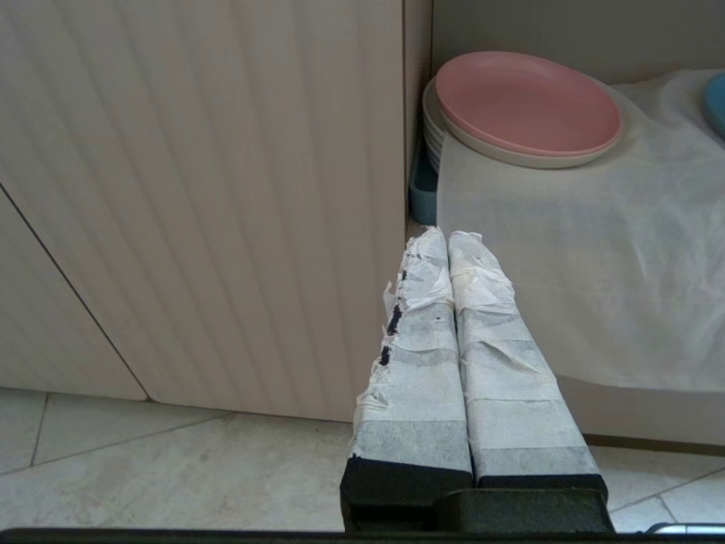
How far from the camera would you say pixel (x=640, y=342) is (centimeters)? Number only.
52.0

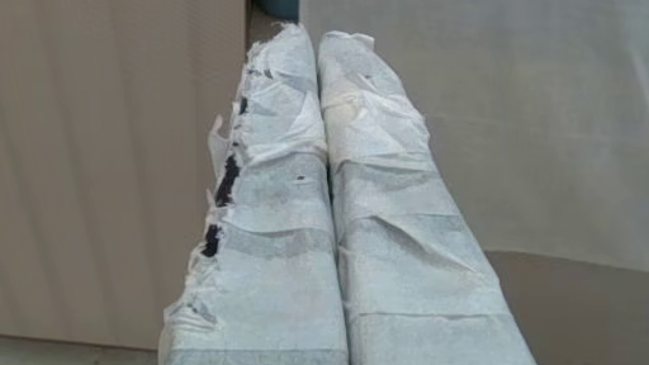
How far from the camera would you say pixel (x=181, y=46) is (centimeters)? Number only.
47.1

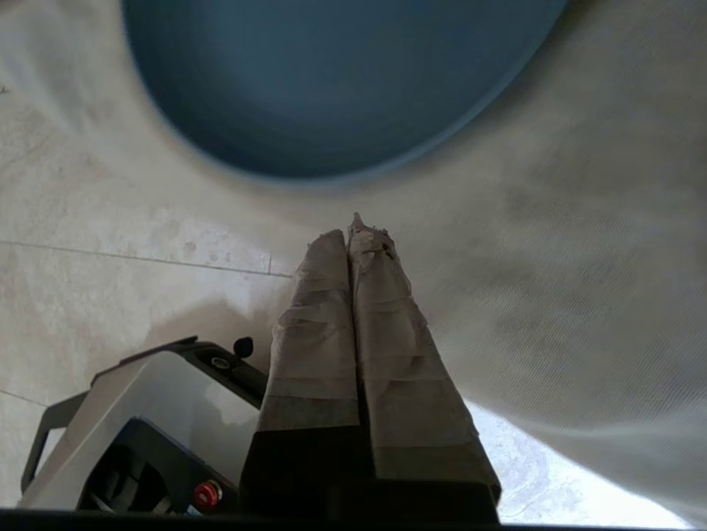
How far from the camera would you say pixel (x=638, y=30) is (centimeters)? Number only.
15.1

